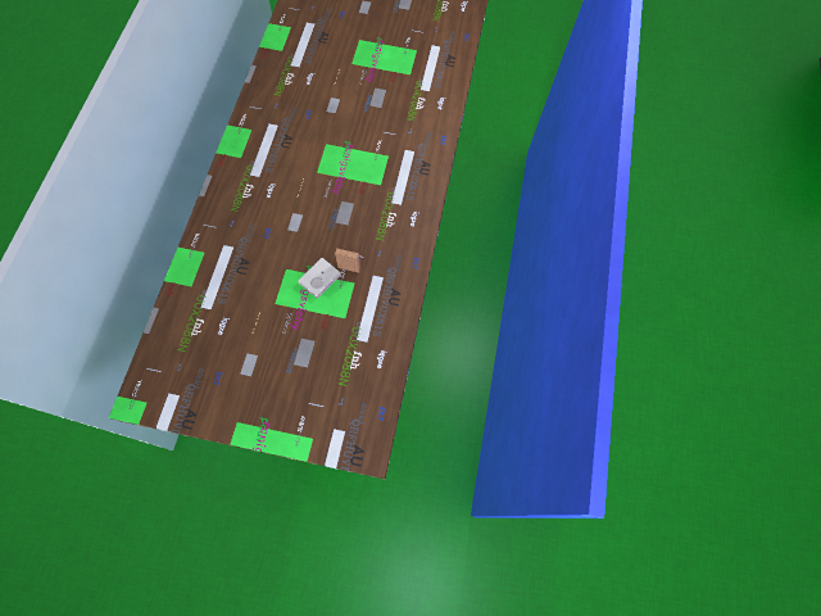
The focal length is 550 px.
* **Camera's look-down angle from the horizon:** 69 degrees
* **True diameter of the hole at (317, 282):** 27 millimetres
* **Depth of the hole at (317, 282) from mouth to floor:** 11 millimetres
